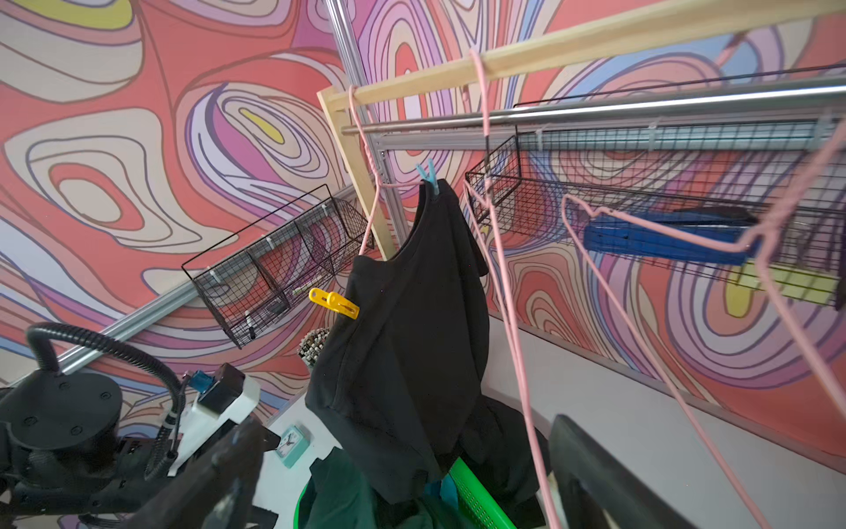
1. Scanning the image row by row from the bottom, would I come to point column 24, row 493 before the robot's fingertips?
yes
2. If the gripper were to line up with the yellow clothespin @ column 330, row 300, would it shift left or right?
left
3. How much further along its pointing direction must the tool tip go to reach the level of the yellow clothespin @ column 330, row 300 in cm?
17.2 centimeters
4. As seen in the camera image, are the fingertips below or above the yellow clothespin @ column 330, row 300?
below
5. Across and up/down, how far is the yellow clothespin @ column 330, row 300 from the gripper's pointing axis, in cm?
7.6 centimeters left, then 6.5 centimeters down
